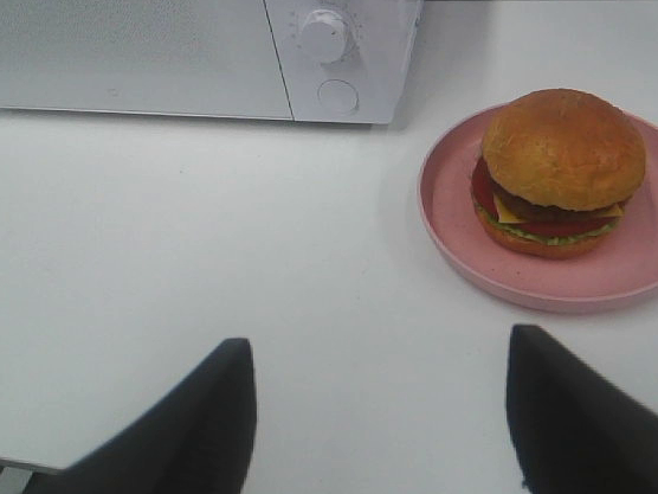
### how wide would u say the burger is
98 millimetres

